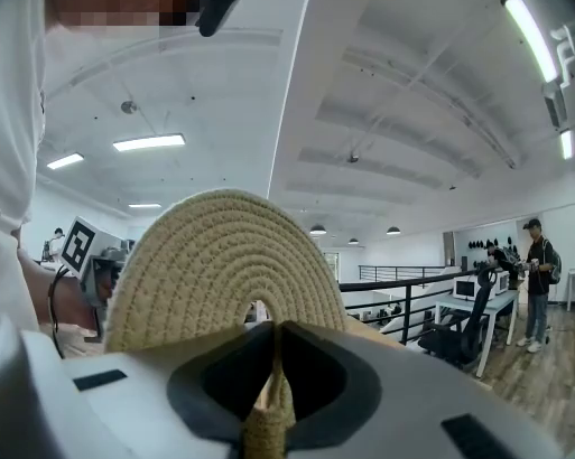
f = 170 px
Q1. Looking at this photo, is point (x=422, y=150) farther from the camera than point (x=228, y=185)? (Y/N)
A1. N

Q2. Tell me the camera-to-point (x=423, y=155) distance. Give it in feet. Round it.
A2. 11

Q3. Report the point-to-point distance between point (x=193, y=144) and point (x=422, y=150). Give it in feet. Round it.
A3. 16

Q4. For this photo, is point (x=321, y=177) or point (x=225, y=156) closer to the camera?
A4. point (x=225, y=156)

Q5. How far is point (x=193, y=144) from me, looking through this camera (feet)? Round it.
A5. 11

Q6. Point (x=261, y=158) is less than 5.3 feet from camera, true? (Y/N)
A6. N

